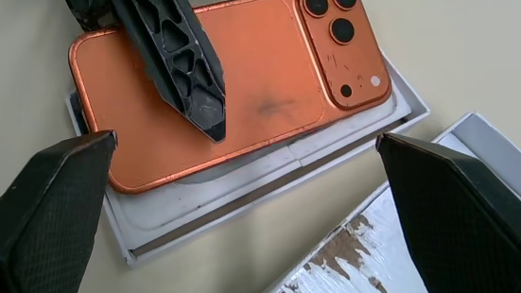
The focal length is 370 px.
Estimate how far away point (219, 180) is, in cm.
19.8
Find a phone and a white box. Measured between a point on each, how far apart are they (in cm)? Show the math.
Phone: at (298, 51), depth ≈ 20.2 cm
White box: at (153, 221), depth ≈ 18.8 cm
Gap in the image plane ≈ 11.6 cm
Depth gap = 20.2 - 18.8 = 1.4 cm
Straight-line distance = sqrt(gap in the image plane^2 + depth gap^2) = sqrt(11.6^2 + 1.4^2) = 11.7 cm
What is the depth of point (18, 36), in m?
0.239
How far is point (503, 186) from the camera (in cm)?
6.6
